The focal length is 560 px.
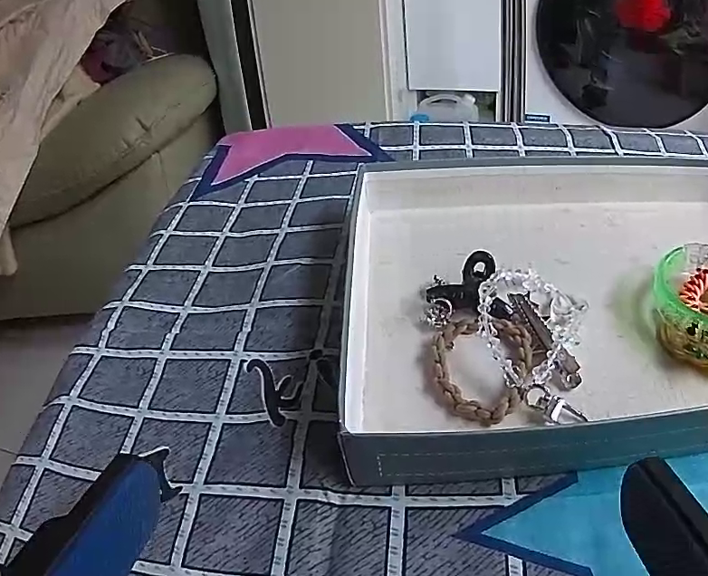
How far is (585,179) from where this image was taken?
345 mm

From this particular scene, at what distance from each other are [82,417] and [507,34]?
102.9 cm

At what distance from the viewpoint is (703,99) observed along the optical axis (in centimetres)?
111.8

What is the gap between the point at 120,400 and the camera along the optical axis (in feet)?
0.868

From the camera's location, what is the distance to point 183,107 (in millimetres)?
948

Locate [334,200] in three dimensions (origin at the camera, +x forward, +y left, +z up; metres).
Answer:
(0.390, 0.014, 0.061)

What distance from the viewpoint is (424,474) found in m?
0.202

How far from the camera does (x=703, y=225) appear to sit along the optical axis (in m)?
0.324

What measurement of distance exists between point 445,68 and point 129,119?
792 millimetres

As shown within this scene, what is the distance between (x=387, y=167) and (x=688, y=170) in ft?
0.695

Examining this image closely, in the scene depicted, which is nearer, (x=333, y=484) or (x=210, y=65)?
(x=333, y=484)

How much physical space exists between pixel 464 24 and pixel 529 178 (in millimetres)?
1032

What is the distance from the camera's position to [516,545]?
181 mm

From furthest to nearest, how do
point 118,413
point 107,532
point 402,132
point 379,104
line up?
point 379,104 → point 402,132 → point 118,413 → point 107,532

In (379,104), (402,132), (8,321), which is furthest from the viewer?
(8,321)

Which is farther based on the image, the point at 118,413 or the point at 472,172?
the point at 472,172

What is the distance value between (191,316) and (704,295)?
0.931ft

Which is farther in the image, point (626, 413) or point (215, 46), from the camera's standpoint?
point (215, 46)

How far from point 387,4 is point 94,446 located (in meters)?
0.942

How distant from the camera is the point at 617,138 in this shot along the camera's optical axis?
0.433 metres

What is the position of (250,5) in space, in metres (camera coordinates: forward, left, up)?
(0.975, 0.207, 0.546)

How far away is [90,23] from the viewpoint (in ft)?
3.002

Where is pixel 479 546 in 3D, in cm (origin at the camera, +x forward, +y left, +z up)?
(18.3, -4.4, -9.4)
